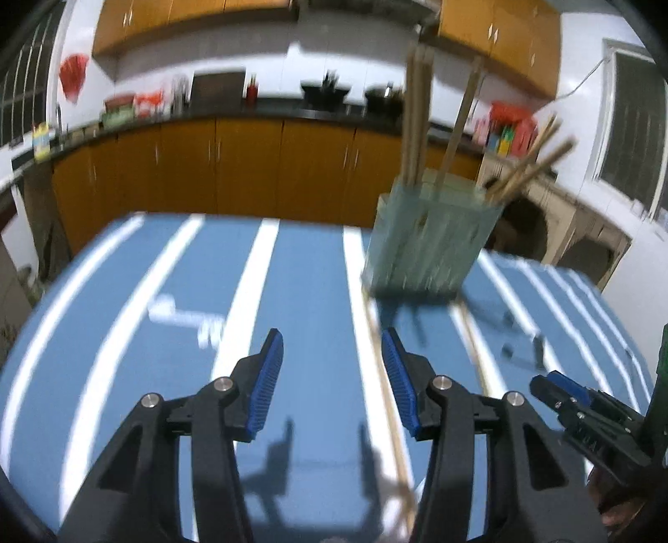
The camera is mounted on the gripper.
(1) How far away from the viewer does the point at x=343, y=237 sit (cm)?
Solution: 40
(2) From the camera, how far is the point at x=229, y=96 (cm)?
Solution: 138
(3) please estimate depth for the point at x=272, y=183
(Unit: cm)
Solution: 134
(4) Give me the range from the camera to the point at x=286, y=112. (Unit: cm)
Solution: 110
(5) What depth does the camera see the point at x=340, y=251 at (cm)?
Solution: 37
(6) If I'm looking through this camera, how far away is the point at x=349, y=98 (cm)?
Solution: 150
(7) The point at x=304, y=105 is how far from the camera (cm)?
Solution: 139
